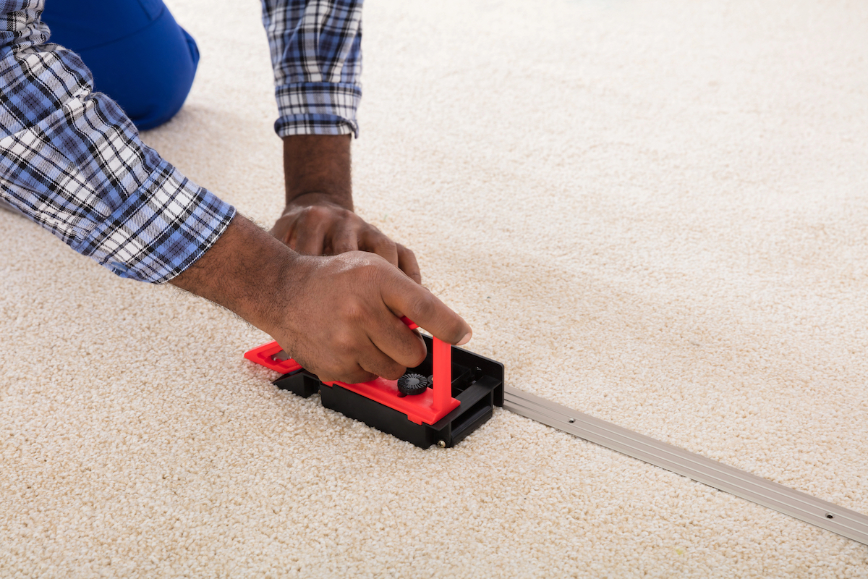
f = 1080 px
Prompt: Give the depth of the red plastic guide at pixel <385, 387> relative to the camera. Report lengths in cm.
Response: 86.1 centimeters from the camera.

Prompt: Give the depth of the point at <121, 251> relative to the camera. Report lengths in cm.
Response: 77.7 centimeters from the camera.

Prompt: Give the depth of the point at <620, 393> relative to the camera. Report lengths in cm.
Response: 91.1 centimeters from the camera.

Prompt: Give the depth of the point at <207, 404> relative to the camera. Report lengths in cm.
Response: 90.2 centimeters from the camera.

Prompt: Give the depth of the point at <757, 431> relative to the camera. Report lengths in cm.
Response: 86.2 centimeters from the camera.

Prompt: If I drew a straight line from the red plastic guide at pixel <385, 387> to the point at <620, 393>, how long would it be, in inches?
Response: They're about 8.0 inches apart.

